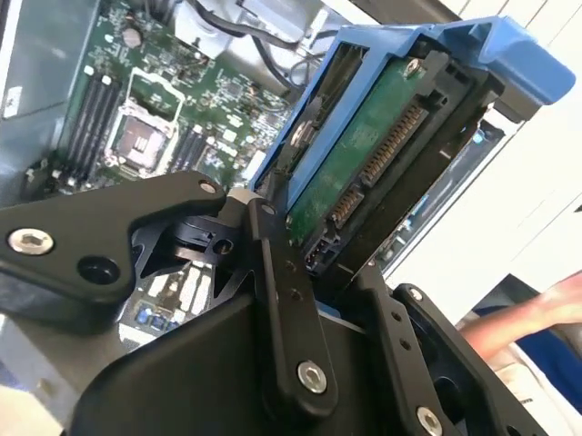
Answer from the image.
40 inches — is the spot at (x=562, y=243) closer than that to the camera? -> Yes
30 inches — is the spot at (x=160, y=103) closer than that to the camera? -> Yes
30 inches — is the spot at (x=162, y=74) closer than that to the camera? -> Yes
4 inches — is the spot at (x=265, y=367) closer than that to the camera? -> Yes
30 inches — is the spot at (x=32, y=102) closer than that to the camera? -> Yes
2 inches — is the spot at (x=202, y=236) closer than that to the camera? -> No
